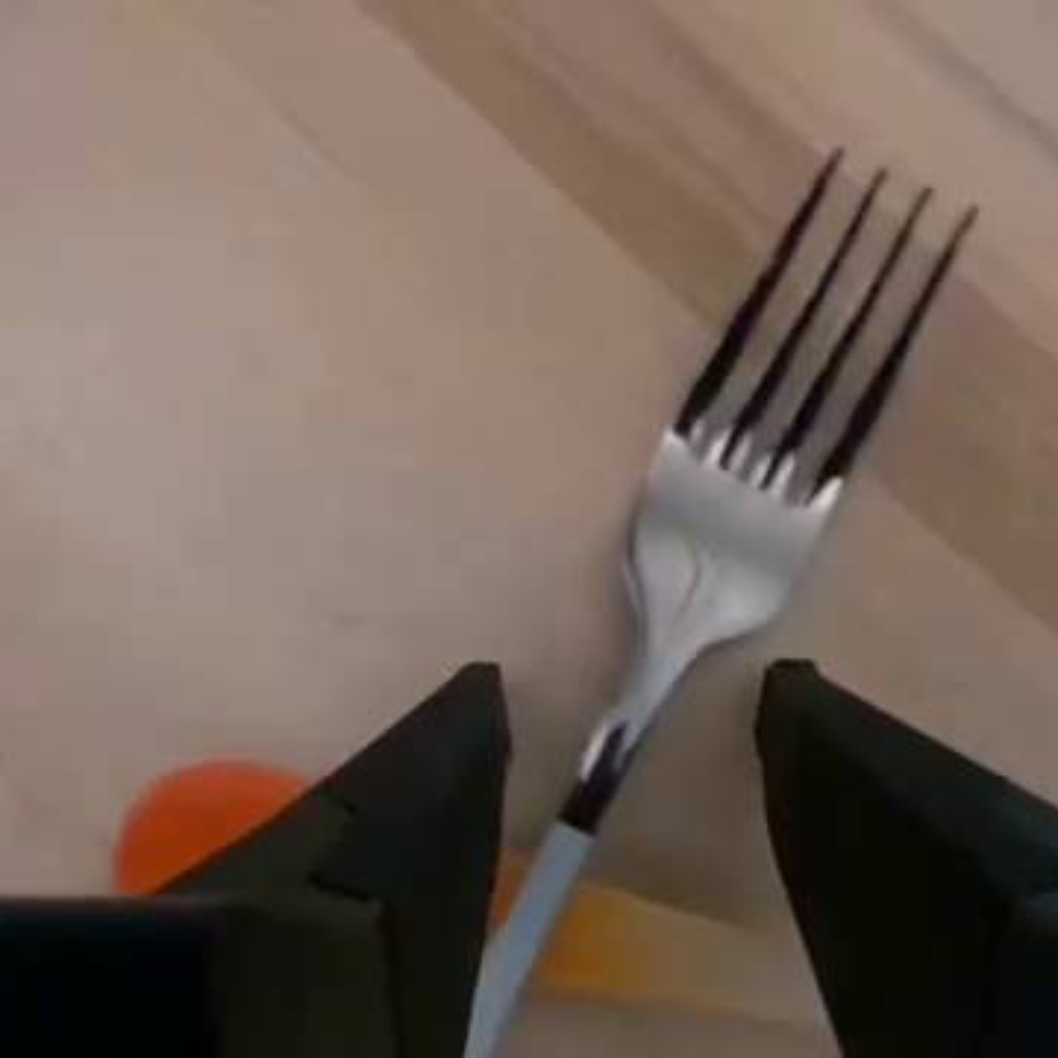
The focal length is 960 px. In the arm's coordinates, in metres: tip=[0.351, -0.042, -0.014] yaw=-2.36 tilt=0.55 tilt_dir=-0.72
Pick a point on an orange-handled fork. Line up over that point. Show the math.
Orange-handled fork: pixel (709, 559)
Going straight down, the gripper lands at: (642, 698)
Error right in the picture ≈ 0.008 m
Error up in the picture ≈ 0.016 m
Picture right, in the arm's axes = (cos(yaw), sin(yaw)) = (cos(-2.36), sin(-2.36)) = (-0.710, -0.704)
Picture up, in the arm's axes = (-sin(yaw), cos(yaw)) = (0.704, -0.710)
Move = error right × picture right + error up × picture up = 0.008 × (-0.710, -0.704) + 0.016 × (0.704, -0.710) = (0.006, -0.017) m
Target = tip + move = (0.351, -0.042) + (0.006, -0.017) = (0.357, -0.059) m
Distance to move = √(0.006² + (-0.017)²) = 0.018 m
Lined up before the move (within 0.02 m)? 0.018 < 0.02, so yes
